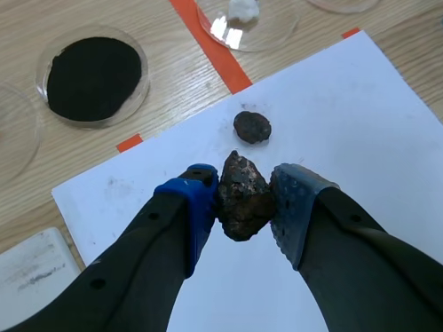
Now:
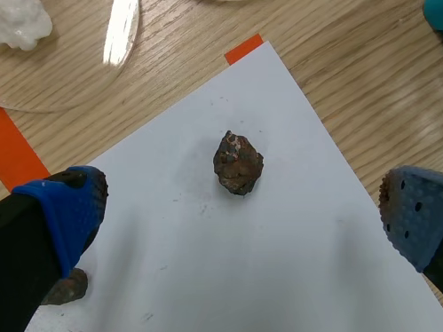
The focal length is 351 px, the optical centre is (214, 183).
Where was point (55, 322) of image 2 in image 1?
[247, 156]
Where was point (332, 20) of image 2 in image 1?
[395, 24]
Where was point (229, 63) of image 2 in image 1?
[343, 38]
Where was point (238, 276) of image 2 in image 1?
[354, 141]
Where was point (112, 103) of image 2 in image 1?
[283, 50]
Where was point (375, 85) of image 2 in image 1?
[422, 54]
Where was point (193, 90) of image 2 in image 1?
[326, 48]
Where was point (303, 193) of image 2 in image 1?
[388, 101]
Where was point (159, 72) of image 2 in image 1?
[308, 39]
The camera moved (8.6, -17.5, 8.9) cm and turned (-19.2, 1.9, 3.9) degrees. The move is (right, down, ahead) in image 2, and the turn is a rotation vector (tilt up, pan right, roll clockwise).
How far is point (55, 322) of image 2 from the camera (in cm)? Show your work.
Match in image 1: (247, 156)
Lens distortion: small
Without the rotation = (247, 156) rotated by (19.2, -1.9, -3.9) degrees = (231, 28)
Shift in y = 28 − 322 = -294 px
Pixels from centre = 28 − 183 = -155 px
Depth = (focal length × move down − pixels from centre × move ahead) / shift = (351 × (-17.5) − (-155) × 8.9) / (-294) = (-6142.5 − (-1379.5)) / (-294) = -4763 / (-294) = 16.2 cm
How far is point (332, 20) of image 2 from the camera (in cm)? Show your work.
Match in image 1: (395, 24)
Lens distortion: small
Without the rotation = (395, 24) rotated by (19.2, -1.9, -3.9) degrees = (407, -162)
Shift in y = -162 − 20 = -182 px
Pixels from centre = -162 − 183 = -345 px
Depth = (focal length × move down − pixels from centre × move ahead) / shift = (351 × (-17.5) − (-345) × 8.9) / (-182) = (-6142.5 − (-3070.5)) / (-182) = -3072 / (-182) = 16.9 cm
